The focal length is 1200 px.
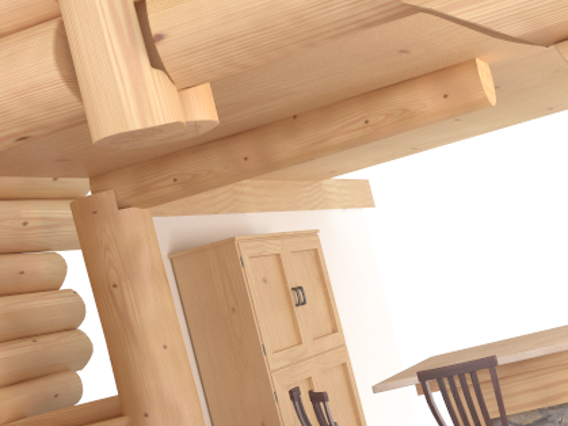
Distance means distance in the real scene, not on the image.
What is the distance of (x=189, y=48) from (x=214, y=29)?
14 cm

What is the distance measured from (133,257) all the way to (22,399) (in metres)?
1.53

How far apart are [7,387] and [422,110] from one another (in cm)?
390

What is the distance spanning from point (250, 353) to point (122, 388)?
1.07 meters

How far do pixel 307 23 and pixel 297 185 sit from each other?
7.83 meters

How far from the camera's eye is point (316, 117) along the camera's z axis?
8244mm

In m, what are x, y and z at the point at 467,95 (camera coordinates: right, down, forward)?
(1.20, -0.77, 7.84)

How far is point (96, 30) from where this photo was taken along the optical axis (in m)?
4.90

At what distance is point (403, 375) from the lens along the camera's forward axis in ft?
21.0

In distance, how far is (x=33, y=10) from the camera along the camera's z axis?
523cm

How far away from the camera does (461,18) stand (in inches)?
175

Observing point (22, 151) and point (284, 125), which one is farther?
point (284, 125)

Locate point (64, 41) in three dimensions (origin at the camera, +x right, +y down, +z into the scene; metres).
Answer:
(-0.91, -0.71, 5.16)

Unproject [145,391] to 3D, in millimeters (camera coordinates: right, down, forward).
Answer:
(-988, 1281, 8687)

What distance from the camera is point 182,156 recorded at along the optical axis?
861cm

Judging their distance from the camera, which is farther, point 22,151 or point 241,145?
point 241,145

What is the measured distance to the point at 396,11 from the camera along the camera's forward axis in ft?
15.3

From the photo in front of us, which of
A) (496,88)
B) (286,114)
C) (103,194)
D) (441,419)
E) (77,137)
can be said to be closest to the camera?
(441,419)

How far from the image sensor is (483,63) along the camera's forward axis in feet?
26.2

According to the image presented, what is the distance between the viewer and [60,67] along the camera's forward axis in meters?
5.09

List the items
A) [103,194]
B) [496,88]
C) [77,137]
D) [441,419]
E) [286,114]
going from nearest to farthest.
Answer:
[441,419] → [77,137] → [286,114] → [103,194] → [496,88]

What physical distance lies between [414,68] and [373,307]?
6.44 m

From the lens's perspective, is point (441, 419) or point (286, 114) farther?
point (286, 114)
